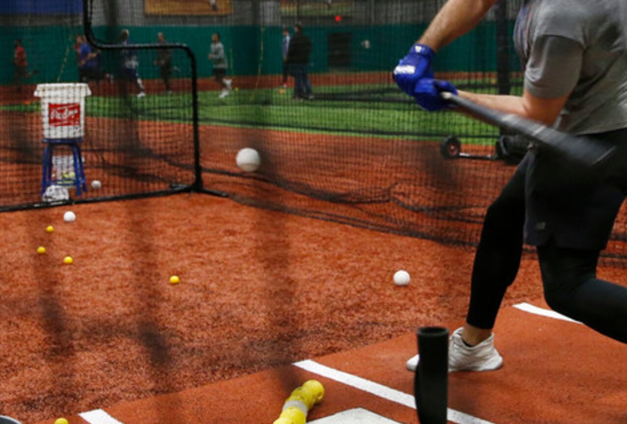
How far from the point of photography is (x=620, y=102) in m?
3.03

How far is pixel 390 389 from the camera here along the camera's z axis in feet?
12.4

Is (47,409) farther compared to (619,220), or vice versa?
(619,220)

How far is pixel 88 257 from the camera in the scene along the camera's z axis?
6350 mm

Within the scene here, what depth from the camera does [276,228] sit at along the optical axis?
7205 mm

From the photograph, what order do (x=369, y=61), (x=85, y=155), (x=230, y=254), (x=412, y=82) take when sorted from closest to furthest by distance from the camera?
(x=412, y=82) → (x=230, y=254) → (x=85, y=155) → (x=369, y=61)

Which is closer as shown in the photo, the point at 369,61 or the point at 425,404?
the point at 425,404

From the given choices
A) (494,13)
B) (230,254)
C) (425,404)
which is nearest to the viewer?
(425,404)

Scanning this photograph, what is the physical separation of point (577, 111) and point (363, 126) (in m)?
11.8

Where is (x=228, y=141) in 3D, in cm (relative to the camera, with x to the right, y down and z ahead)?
(-121, -101, 1345)

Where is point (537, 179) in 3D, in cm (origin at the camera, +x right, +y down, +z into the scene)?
(71, -11, 311)

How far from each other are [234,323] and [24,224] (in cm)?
338

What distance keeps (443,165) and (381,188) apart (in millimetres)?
1754

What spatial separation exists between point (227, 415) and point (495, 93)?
1135 cm

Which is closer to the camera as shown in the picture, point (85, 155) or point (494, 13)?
point (85, 155)

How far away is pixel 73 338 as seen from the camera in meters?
4.52

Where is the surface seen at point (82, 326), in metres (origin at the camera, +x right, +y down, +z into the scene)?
(-1.16, 0.57, 4.72)

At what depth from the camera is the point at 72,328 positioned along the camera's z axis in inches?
185

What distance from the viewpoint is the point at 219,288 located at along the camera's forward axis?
18.0ft

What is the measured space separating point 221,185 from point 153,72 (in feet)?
24.5

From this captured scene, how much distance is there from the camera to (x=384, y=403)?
363 cm

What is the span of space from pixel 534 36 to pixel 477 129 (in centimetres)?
1122

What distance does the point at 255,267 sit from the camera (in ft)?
19.6
